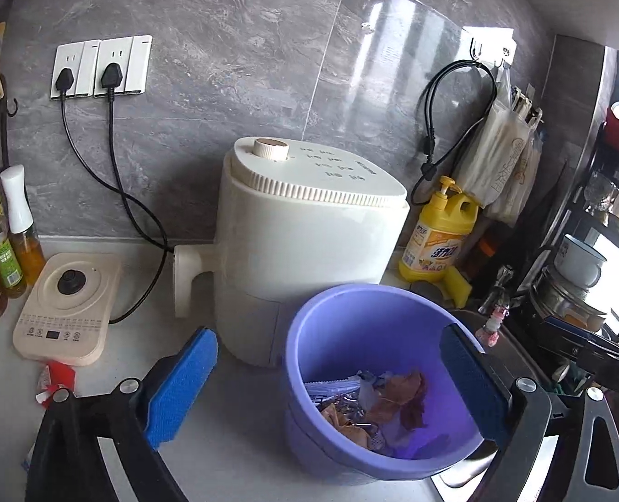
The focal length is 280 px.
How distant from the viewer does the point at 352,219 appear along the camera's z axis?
0.252m

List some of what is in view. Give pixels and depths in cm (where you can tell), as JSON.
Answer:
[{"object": "purple bin", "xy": [323, 322], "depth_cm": 26.5}, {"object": "red-and-white wrapper", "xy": [55, 379]}, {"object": "cream air fryer", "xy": [300, 235], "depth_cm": 24.6}, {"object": "grey counter", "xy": [245, 450], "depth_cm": 25.3}]

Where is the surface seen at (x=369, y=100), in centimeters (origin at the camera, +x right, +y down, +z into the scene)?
(9.9, -25.5, 41.9)

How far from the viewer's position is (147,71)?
0.295 m

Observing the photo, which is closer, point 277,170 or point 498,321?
point 277,170

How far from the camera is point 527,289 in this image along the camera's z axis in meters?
0.542

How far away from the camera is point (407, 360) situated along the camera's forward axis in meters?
0.303

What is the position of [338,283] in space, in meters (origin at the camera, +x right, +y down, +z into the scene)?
(0.030, 0.034, 0.289)

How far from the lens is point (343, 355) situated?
316mm

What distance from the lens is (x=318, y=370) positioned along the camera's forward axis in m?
0.309

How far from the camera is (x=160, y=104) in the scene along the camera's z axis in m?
0.332

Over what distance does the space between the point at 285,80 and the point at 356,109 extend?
0.130 metres

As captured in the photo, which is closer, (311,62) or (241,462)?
(241,462)

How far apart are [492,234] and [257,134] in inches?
23.66

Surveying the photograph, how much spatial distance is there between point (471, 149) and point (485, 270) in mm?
313

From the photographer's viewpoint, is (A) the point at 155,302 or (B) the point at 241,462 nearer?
(B) the point at 241,462

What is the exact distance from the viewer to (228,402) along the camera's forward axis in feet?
0.986

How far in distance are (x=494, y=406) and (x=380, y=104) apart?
0.479 metres
